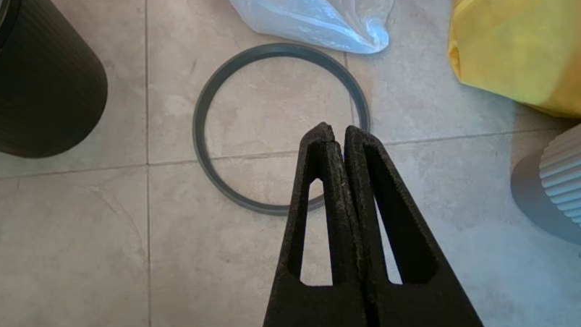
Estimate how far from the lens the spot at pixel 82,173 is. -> 685 mm
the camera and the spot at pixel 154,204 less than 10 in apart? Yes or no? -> no
